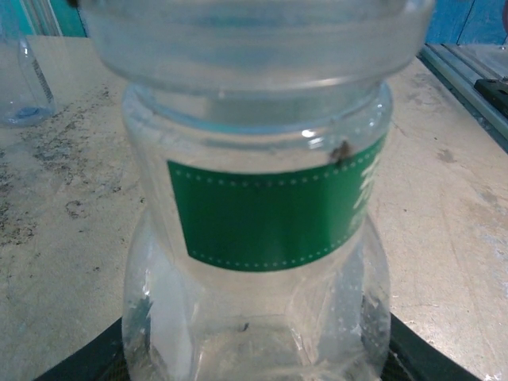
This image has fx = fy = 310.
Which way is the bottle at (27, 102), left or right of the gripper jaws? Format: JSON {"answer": "left"}
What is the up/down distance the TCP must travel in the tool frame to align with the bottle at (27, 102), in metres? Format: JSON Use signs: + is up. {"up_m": 0.013}
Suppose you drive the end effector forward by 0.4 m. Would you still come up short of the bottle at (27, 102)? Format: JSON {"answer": false}
